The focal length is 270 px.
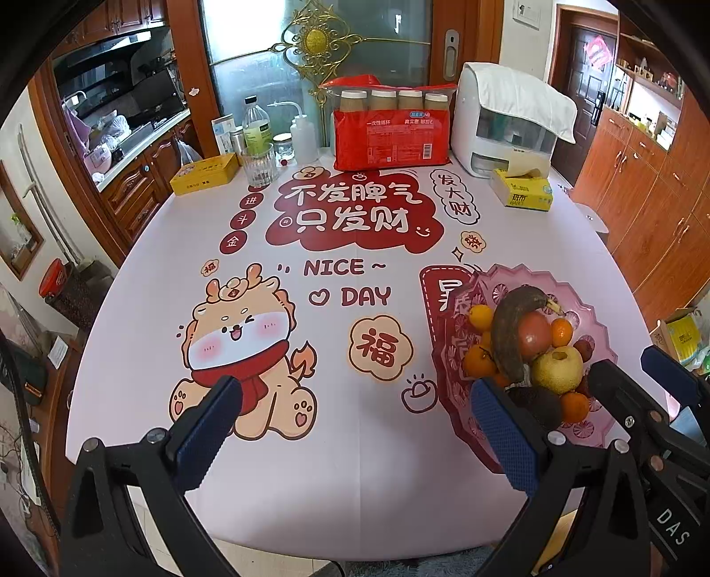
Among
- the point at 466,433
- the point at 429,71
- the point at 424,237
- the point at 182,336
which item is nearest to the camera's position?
the point at 466,433

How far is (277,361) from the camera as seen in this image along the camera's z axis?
0.331 m

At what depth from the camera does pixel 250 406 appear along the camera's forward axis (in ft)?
0.969

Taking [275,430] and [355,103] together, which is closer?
[275,430]

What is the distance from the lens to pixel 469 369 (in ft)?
0.893

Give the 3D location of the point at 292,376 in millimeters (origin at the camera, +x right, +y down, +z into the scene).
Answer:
(-74, 92, 319)

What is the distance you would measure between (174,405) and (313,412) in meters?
0.195

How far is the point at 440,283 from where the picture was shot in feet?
1.292

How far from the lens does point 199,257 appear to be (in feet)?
1.466

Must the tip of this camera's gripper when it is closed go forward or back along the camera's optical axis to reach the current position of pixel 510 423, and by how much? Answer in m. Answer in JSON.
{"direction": "back", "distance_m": 0.058}

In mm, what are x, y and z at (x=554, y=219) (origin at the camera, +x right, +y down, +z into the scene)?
(475, -193, 494)

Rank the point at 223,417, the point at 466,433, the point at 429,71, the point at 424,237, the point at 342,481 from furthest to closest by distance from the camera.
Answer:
the point at 429,71
the point at 424,237
the point at 342,481
the point at 466,433
the point at 223,417

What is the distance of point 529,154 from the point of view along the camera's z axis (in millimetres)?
454

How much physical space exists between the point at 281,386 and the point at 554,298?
1.271 feet

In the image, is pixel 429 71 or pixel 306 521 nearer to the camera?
pixel 306 521

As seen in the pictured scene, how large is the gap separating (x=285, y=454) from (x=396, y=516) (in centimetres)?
14.1

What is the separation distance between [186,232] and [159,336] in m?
0.254

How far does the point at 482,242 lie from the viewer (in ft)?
1.465

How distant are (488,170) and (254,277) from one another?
1.897ft

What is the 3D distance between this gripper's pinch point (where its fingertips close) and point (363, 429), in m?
0.185

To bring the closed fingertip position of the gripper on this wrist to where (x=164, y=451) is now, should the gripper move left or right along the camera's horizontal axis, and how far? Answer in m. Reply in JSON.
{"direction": "left", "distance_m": 0.058}

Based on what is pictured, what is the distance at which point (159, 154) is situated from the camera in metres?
1.226

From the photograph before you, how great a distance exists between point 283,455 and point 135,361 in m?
0.287

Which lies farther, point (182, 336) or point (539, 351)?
point (182, 336)

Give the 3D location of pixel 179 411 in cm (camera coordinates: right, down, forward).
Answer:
(-23.0, 14.6, 28.6)

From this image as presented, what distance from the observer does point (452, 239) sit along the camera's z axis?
451mm

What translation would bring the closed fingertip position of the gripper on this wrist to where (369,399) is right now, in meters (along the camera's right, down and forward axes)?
(0.019, 0.078, 0.170)
